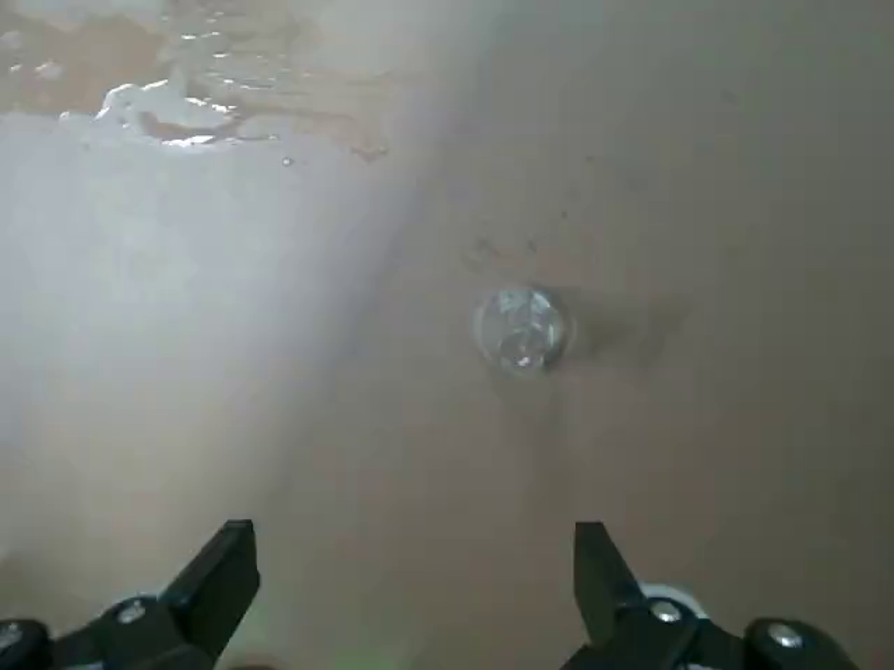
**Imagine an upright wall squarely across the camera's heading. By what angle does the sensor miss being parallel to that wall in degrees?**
79°.

